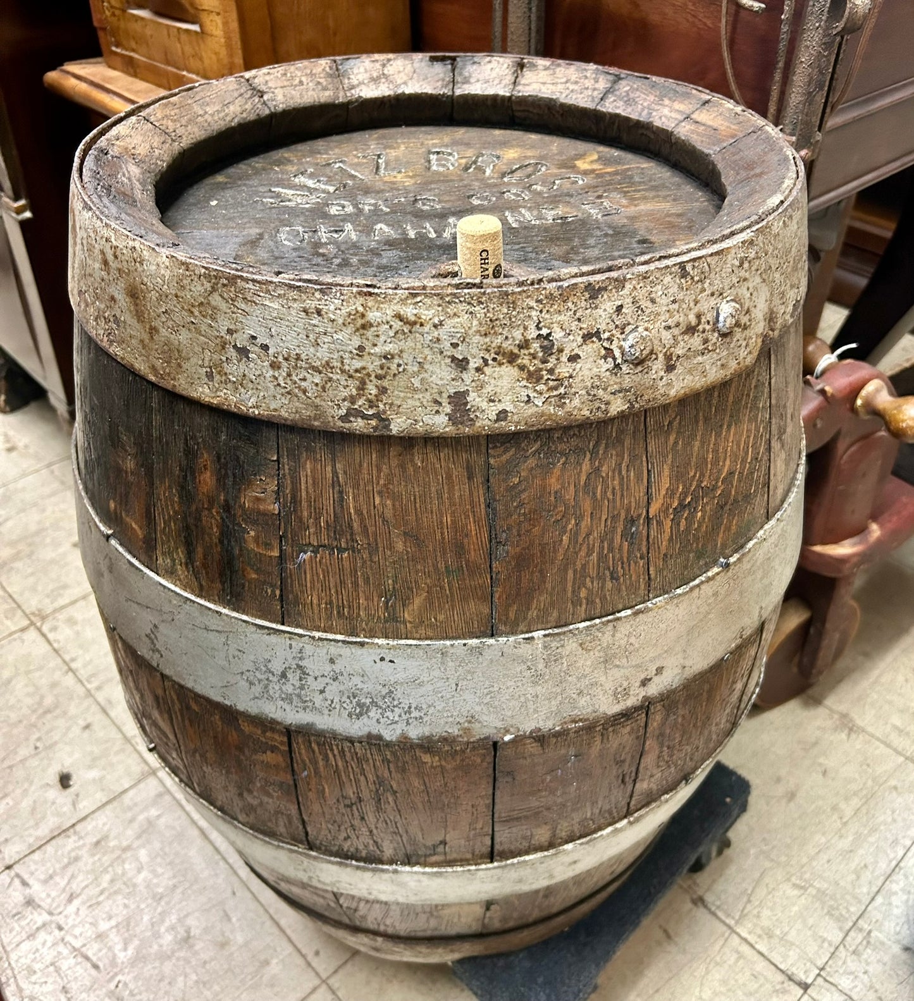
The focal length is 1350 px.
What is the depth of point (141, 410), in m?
0.783
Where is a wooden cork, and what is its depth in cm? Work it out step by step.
Location: (479, 246)
Opposite edges: (477, 215), (482, 277)
Size in pixels = sqrt((482 - 477)**2 + (277 - 215)**2) = 62 px
Physical size ~ 3.5 cm
Depth = focal length * physical size / size in pixels = 1350 * 3.5 / 62 = 76.2 cm
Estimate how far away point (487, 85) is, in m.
1.003
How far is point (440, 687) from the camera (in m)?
0.782
